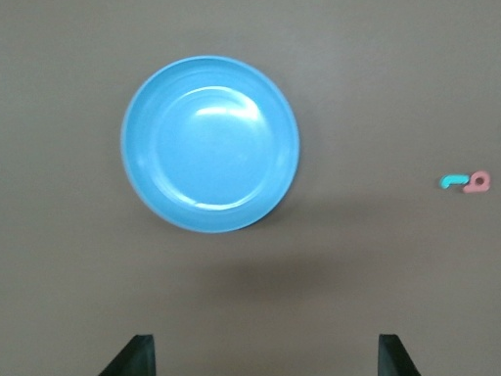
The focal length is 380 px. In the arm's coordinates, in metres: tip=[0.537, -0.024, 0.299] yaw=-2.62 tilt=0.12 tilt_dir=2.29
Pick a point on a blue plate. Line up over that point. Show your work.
Blue plate: pixel (211, 138)
Spot straight below the gripper: (277, 203)
Gap right in the image ≈ -0.074 m
Gap up in the image ≈ 0.076 m
Image right, in the arm's axes = (cos(yaw), sin(yaw)) = (cos(-2.62), sin(-2.62)) = (-0.867, -0.498)
Image up, in the arm's axes = (-sin(yaw), cos(yaw)) = (0.498, -0.867)
Move = gap right · image right + gap up · image up = -0.074 · (-0.867, -0.498) + 0.076 · (0.498, -0.867) = (0.102, -0.029) m
New position = tip + move = (0.537, -0.024) + (0.102, -0.029) = (0.639, -0.053) m
Length of the move = √(0.102² + (-0.029)²) = 0.106 m
Lined up already (within 0.02 m)? 0.106 ≥ 0.02, so no
